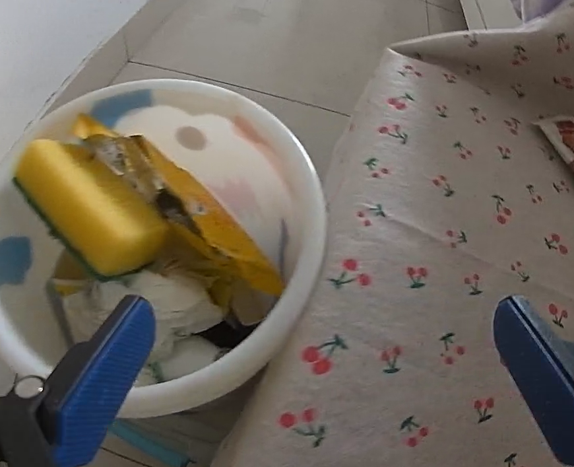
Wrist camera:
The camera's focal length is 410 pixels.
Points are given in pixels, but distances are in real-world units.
<question>How much distance lies between the spot at (270,43) and the spot at (371,220), point to point?</question>
<answer>Looks like 699 mm.</answer>
<question>Taking depth into account, what's the distance between the spot at (169,305) and the spot at (126,344)?</question>
<answer>approx 122 mm</answer>
<question>Can you measure the spot at (448,392) to the spot at (404,321)?</question>
<answer>That's roughly 37 mm.</answer>
<question>How do the spot at (126,344) and the spot at (371,220) compare, which is closer to the camera?</question>
<answer>The spot at (126,344) is closest.</answer>
<question>Find the distance between the spot at (169,305) and the camera.</question>
<answer>The spot at (169,305) sits about 212 mm away.</answer>
<question>Depth reading at the spot at (270,43)?</question>
<answer>The depth is 767 mm.</answer>
